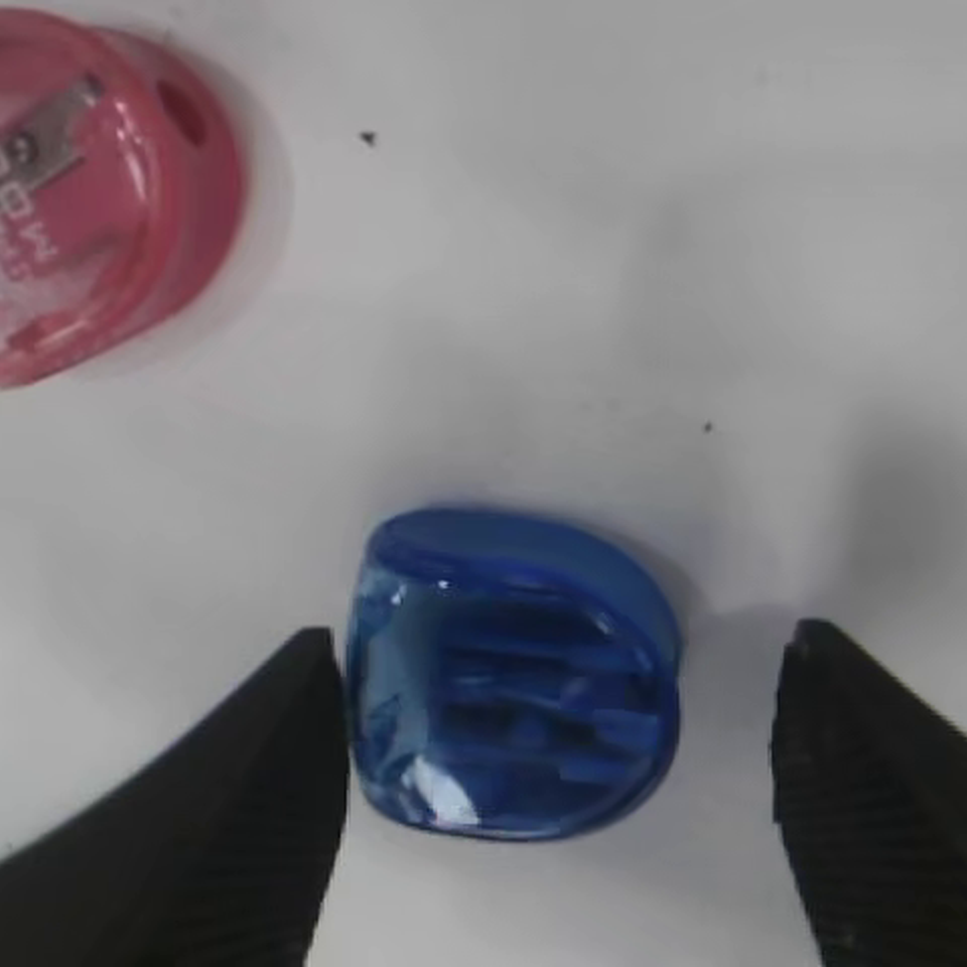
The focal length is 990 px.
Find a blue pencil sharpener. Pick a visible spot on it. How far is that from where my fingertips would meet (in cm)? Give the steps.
Where the fingertips would meet: at (554, 652), depth ≈ 12.1 cm
Blue pencil sharpener: at (514, 675), depth ≈ 11.4 cm
Forward = object depth − fingertip depth = 11.4 − 12.1 = -0.7 cm
Right of the fingertips ≈ -0.4 cm
Down from the fingertips ≈ 0.1 cm
Straight-line distance = √(forward² + right² + down²) = √((-0.7)² + (-0.4)² + 0.1²) = 0.8 cm
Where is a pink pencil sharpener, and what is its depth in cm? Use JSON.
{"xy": [67, 192], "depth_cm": 10.6}
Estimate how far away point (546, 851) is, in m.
0.137
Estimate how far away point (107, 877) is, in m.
0.071
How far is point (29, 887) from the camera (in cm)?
6.9
